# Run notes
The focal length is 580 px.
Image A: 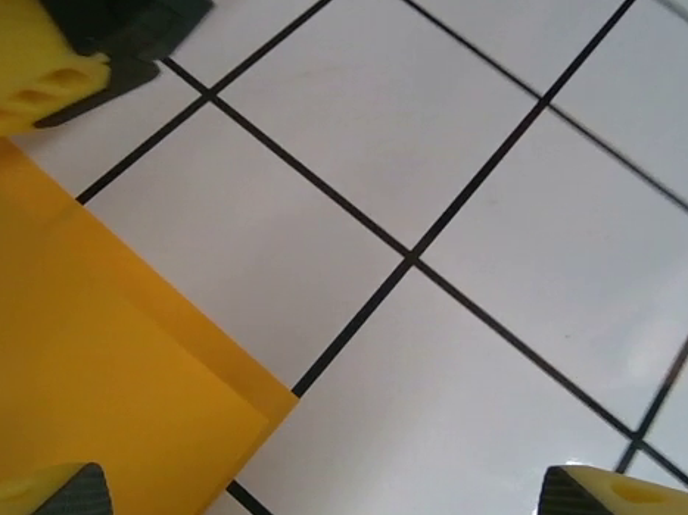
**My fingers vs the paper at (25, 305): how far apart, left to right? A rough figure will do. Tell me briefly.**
Roughly 9 cm to the left for the paper at (25, 305).

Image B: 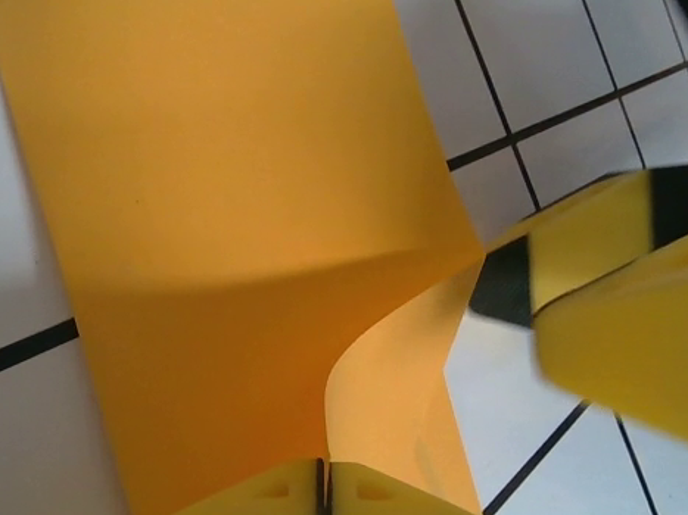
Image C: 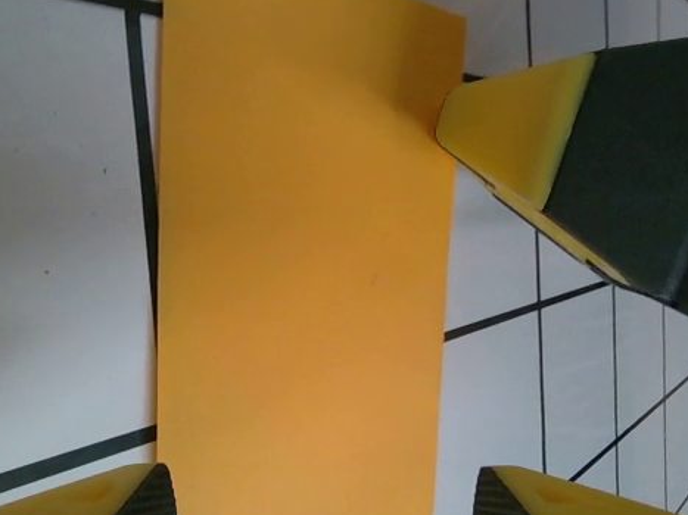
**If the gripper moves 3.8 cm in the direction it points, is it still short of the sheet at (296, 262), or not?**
yes

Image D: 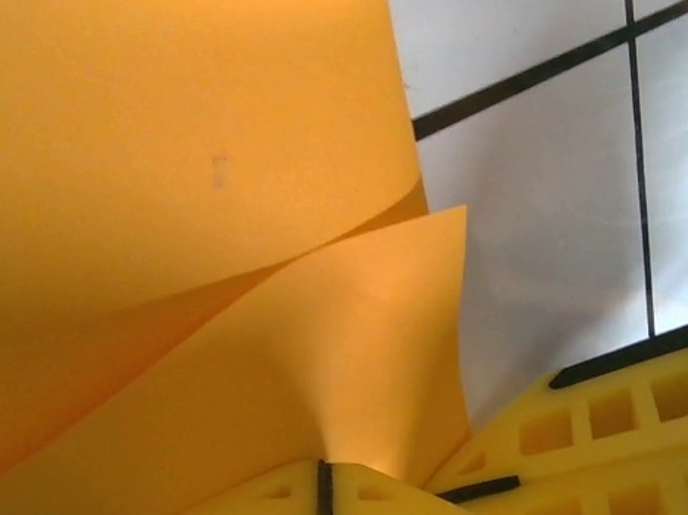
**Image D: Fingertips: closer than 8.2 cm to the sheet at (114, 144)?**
yes

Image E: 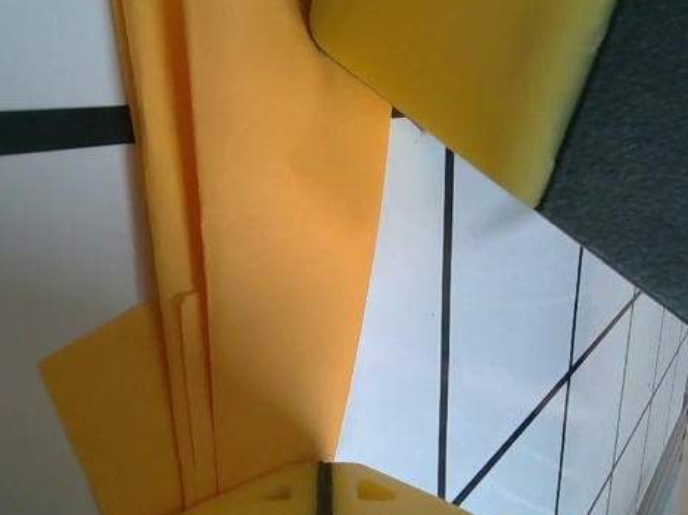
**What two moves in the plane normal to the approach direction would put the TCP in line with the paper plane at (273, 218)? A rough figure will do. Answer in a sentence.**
Adjust 1 cm to the left and 4 cm up.

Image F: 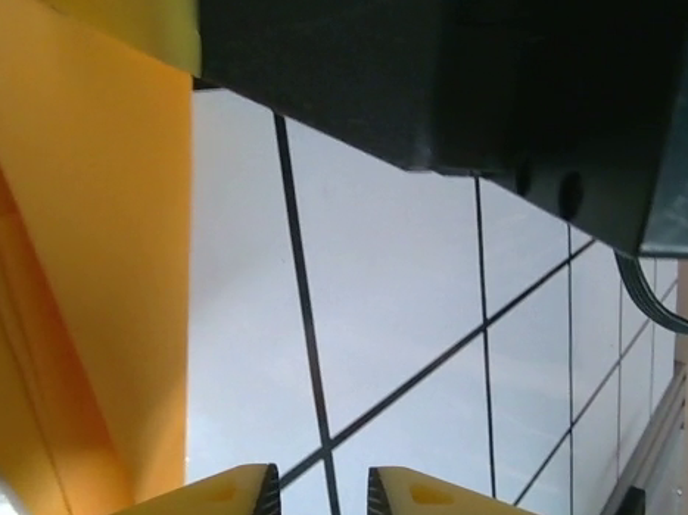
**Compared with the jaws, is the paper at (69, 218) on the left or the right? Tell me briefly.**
Going by the photo, left.

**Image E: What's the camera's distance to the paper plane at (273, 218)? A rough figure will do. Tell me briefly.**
Looks like 8 cm.

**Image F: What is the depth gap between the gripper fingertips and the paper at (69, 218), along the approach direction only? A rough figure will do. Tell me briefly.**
3 cm or so.

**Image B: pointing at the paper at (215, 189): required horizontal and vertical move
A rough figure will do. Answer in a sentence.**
Correction is 3 cm to the left and 3 cm up.

